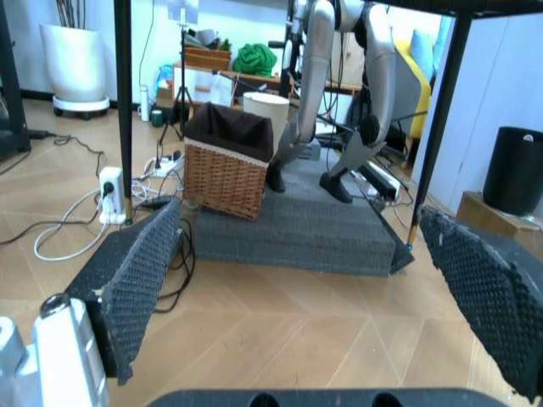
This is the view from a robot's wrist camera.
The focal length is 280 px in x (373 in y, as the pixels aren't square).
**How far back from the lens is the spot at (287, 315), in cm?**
86.4 cm.

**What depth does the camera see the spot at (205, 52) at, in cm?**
212.6 cm.

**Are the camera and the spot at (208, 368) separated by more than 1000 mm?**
No.

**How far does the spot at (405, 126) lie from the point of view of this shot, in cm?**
209.0 cm.

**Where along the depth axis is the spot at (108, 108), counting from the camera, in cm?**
240.7 cm.

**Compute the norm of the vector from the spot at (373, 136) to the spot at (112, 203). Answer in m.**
1.074 m.

